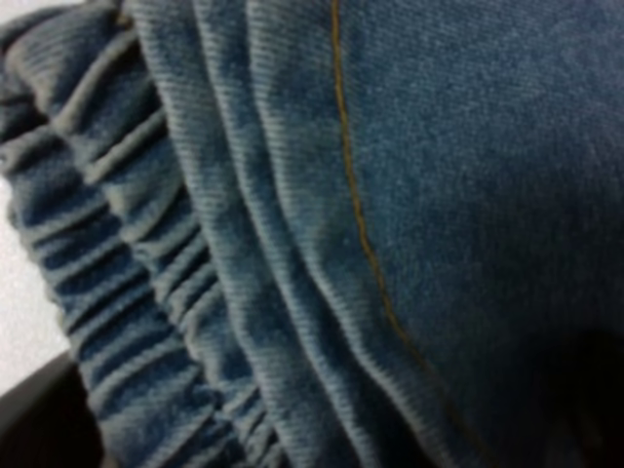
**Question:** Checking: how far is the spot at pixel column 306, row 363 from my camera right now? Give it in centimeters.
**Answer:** 7.7 centimeters

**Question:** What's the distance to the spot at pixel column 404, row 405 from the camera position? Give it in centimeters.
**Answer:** 8.0 centimeters

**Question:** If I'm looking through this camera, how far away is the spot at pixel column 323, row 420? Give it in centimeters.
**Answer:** 8.3 centimeters

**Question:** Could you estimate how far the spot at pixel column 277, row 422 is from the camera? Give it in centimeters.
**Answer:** 7.7 centimeters

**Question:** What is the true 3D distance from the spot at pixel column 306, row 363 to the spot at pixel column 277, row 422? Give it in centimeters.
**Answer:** 0.9 centimeters

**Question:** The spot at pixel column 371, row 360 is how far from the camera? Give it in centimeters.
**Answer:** 7.8 centimeters

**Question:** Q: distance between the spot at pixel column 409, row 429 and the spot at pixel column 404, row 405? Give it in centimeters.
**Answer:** 1.1 centimeters

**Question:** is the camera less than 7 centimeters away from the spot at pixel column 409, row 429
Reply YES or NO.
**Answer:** NO

